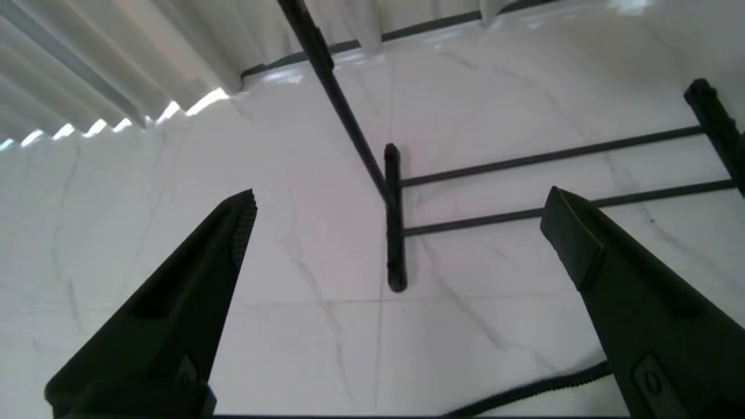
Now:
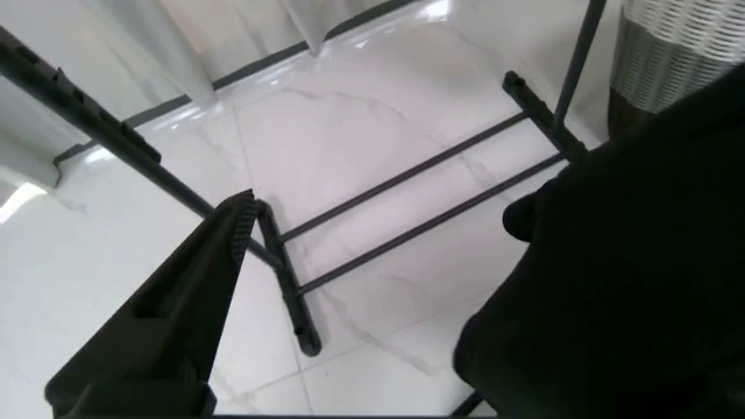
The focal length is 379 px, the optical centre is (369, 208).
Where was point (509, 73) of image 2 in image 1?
[698, 81]
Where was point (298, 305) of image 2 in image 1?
[398, 244]
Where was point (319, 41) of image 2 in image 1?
[493, 13]
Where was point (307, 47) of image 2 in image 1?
[480, 17]
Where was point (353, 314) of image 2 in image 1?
[444, 269]
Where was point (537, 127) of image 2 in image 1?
[712, 146]
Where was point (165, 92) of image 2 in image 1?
[340, 34]
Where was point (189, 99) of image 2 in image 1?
[358, 44]
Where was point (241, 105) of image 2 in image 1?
[401, 60]
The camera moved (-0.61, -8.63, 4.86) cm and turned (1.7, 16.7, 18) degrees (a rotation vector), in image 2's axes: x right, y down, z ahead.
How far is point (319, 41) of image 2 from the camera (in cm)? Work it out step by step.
Match in image 1: (493, 13)
Lens distortion: small
Corrected for the turn = (493, 13) rotated by (-1.7, -16.7, -18) degrees = (318, 21)
Shift in y = 21 − 41 = -20 px
Pixels from centre = 21 − 208 = -187 px
Depth = (focal length × move down − pixels from centre × move ahead) ÷ shift = (379 × (-8.63) − (-187) × 4.86) ÷ (-20) = (-3270.77 − (-908.82)) ÷ (-20) = -2361.95 ÷ (-20) = 118.1 cm
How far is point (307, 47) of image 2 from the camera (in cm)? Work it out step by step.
Match in image 1: (480, 17)
Lens distortion: small
Corrected for the turn = (480, 17) rotated by (-1.7, -16.7, -18) degrees = (308, 27)
Shift in y = 27 − 47 = -20 px
Pixels from centre = 27 − 208 = -181 px
Depth = (focal length × move down − pixels from centre × move ahead) ÷ shift = (379 × (-8.63) − (-181) × 4.86) ÷ (-20) = (-3270.77 − (-879.66)) ÷ (-20) = -2391.11 ÷ (-20) = 119.6 cm
